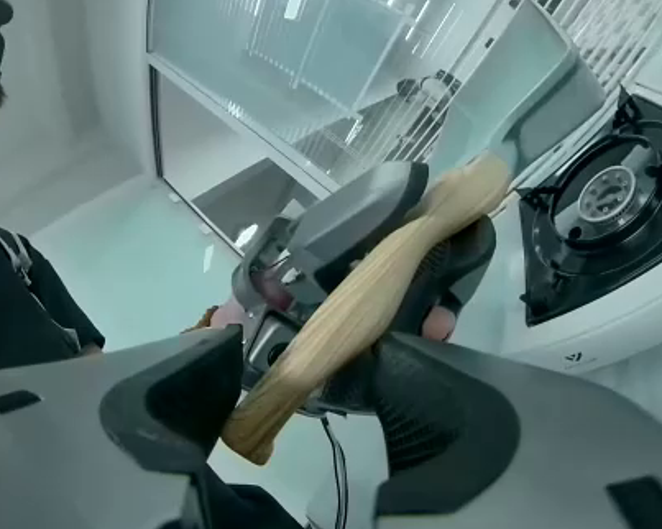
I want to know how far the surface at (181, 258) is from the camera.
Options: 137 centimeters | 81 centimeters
137 centimeters
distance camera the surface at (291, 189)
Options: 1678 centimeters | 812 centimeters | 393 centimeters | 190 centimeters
190 centimeters
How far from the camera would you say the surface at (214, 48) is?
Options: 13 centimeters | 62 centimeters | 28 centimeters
62 centimeters
